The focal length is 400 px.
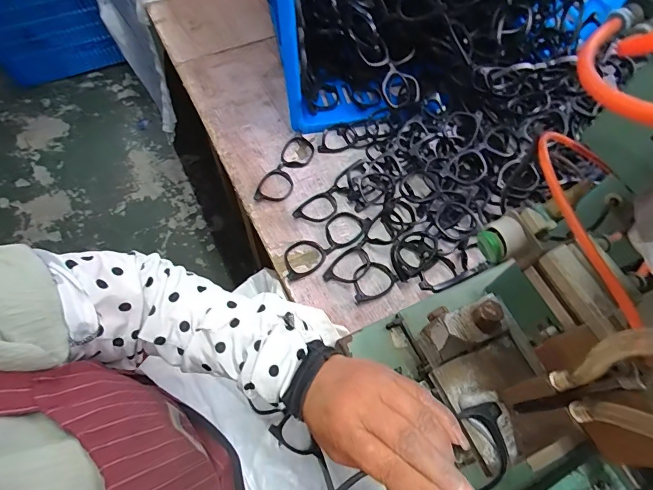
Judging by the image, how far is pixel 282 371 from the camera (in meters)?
0.315

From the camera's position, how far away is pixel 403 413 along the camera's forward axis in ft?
0.847

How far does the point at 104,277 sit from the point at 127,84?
172.3cm

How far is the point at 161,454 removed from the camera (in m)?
0.271

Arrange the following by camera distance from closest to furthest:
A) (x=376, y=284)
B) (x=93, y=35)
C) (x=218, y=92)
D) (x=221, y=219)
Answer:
(x=376, y=284) → (x=218, y=92) → (x=221, y=219) → (x=93, y=35)

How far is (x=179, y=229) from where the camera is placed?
140.1 centimetres

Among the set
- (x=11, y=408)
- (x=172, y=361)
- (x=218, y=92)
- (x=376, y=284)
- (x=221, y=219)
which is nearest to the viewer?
(x=11, y=408)

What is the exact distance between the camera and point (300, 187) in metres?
0.589

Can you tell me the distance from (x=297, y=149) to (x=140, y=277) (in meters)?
0.359

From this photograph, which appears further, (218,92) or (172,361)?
(218,92)

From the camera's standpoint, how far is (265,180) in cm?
58.8

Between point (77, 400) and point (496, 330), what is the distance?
0.974ft

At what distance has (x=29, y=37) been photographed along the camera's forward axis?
1.564 meters

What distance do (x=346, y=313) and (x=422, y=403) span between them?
0.788 feet

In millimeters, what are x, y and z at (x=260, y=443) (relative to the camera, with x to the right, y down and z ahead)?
(-80, 242, 483)

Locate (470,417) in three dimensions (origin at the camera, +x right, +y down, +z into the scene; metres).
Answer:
(0.102, 0.121, 0.279)

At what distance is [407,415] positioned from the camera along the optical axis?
0.258 metres

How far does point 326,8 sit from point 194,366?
0.518 meters

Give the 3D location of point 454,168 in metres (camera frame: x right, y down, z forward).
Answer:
(0.185, -0.110, 0.573)

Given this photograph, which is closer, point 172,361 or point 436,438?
point 436,438

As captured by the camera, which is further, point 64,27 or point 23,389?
point 64,27

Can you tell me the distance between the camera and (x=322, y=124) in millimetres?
631

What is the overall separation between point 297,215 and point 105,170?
1.239 metres
